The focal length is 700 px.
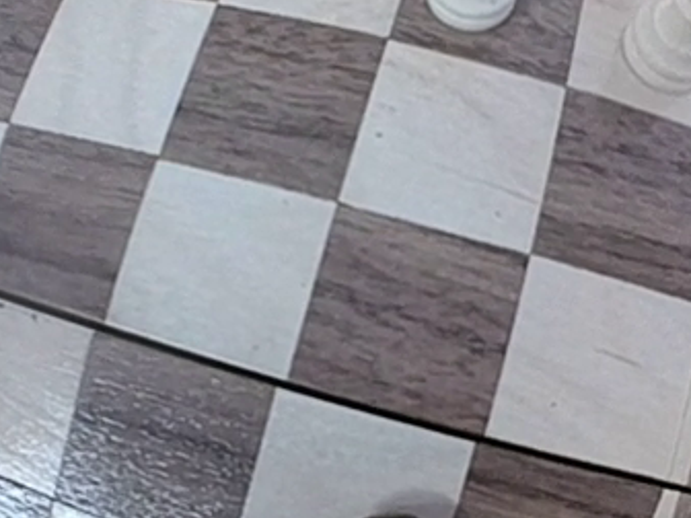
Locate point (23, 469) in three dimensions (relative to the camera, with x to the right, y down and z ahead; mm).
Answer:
(-53, 33, 102)

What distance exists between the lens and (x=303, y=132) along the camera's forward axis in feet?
0.36

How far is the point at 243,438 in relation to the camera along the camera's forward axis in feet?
0.33

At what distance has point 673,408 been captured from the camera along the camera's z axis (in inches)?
3.88

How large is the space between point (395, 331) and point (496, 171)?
30 millimetres

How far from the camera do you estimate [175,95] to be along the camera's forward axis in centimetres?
11.3

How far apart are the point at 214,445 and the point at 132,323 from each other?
23 mm

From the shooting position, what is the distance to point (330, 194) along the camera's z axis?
108mm

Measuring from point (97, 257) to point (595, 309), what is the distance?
3.10 inches

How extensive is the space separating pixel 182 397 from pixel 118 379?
0.036 ft

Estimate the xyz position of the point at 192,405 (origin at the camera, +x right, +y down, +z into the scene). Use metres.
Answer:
(-0.023, 0.022, 0.103)

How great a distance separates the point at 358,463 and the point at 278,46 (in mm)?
68

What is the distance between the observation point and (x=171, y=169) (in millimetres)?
110

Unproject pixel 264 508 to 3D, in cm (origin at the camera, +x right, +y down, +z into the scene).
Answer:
(-1.2, 3.7, 9.9)

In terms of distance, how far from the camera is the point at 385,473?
0.326 feet

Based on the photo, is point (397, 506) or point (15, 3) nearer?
point (397, 506)

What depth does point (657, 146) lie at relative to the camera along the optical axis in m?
0.11

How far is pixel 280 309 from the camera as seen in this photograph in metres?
0.10

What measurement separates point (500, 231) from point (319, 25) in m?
0.05
